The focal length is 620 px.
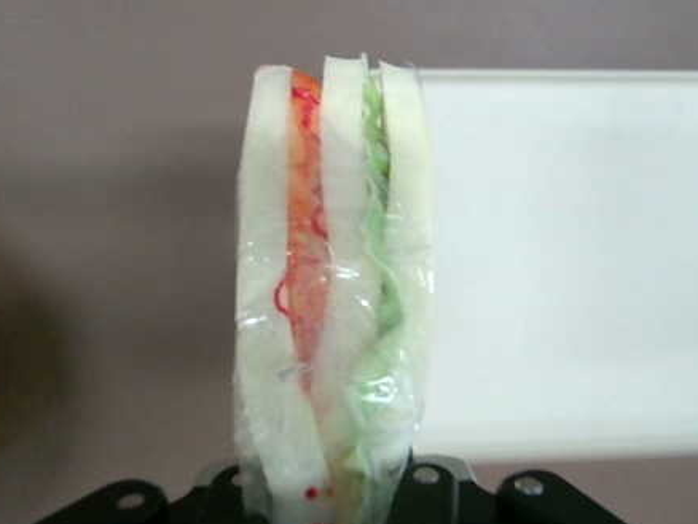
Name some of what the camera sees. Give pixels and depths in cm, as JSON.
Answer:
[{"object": "tray", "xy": [650, 265], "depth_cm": 39.5}, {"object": "sandwich", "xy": [329, 312], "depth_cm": 11.8}]

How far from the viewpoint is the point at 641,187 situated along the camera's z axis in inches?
15.04

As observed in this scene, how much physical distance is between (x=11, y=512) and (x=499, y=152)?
16.16 inches

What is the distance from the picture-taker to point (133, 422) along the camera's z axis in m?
0.441

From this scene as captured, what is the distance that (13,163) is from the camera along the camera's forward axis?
0.399m

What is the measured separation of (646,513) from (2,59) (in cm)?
52.7

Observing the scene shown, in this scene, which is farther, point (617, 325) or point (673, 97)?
point (617, 325)

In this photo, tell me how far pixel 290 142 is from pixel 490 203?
0.285m

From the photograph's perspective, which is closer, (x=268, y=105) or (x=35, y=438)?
(x=268, y=105)

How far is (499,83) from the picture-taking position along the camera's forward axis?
14.56 inches

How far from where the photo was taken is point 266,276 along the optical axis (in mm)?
117

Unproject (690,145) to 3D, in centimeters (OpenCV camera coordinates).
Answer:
(22.1, -7.5, 37.4)

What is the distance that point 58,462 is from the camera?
1.476 feet

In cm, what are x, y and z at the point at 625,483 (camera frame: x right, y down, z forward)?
(20.1, 16.1, 43.9)

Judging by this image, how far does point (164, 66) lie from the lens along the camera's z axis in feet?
1.244

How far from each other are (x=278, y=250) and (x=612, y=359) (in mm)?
362

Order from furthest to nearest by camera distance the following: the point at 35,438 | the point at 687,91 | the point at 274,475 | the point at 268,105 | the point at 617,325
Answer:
the point at 35,438, the point at 617,325, the point at 687,91, the point at 268,105, the point at 274,475

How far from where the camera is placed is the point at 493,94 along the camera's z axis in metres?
0.372
